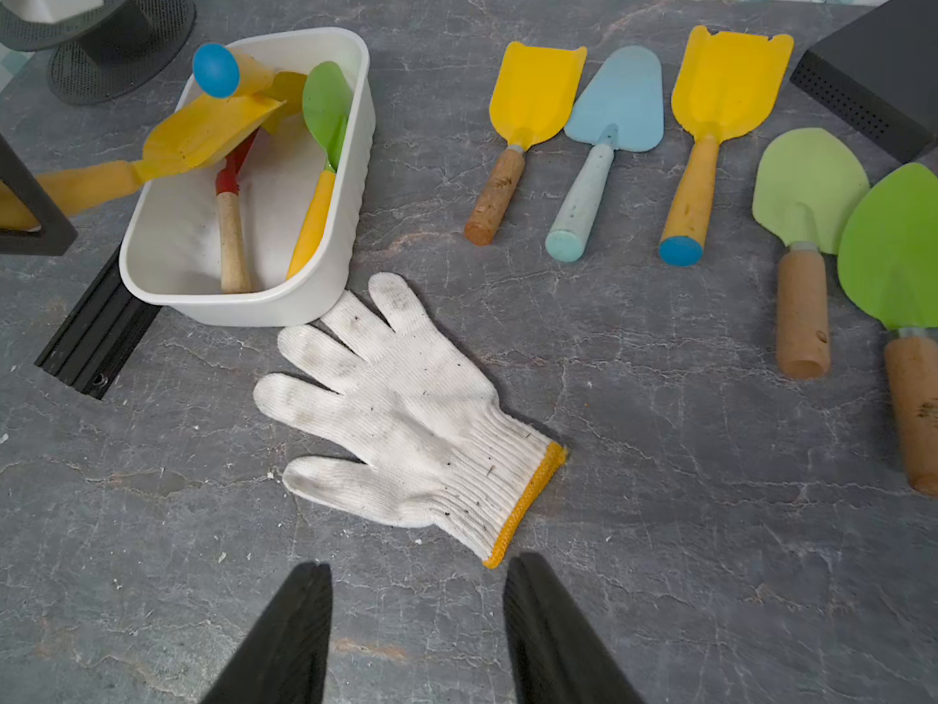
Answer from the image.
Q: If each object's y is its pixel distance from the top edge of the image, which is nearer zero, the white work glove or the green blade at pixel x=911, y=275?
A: The green blade.
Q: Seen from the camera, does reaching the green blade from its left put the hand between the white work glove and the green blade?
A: Yes.
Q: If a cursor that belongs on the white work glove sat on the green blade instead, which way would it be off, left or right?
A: Right.
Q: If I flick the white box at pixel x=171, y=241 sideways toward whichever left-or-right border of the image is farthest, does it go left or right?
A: Right.
